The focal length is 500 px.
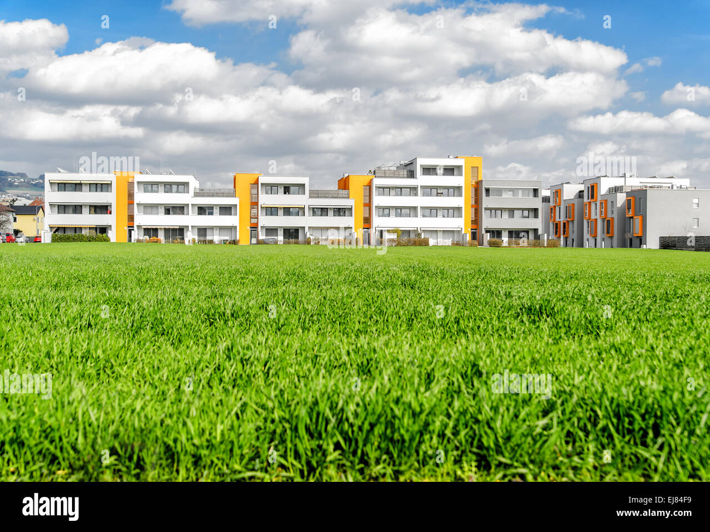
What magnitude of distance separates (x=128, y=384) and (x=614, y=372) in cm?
297

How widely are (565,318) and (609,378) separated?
2388mm

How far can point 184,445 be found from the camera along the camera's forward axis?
2.19m

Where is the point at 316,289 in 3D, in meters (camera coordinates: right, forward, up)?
(-0.59, 7.64, -0.37)

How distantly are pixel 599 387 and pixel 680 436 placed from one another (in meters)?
0.50

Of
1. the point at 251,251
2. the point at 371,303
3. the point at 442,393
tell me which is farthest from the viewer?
the point at 251,251

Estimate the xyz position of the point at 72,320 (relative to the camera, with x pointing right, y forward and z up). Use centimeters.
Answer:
(-286, 506, -55)

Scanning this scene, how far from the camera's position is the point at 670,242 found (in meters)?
65.1

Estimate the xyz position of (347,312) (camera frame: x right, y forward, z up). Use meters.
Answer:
(-0.09, 5.58, -0.53)

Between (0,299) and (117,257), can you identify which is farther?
(117,257)

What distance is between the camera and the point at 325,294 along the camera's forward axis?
6.92 meters

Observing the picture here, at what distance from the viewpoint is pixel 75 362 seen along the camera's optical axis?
3.52m

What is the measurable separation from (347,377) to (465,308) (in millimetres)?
3157

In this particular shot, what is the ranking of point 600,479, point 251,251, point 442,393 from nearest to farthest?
point 600,479
point 442,393
point 251,251

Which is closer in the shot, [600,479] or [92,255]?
[600,479]

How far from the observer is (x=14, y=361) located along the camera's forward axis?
3507 millimetres

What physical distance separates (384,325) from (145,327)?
7.58ft

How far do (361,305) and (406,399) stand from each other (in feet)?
11.6

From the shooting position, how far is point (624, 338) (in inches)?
162

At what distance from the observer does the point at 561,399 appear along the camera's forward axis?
2673 mm

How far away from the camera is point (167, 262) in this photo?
15.8 meters

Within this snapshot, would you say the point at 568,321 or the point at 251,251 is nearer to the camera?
the point at 568,321

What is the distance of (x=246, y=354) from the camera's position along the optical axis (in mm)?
3579
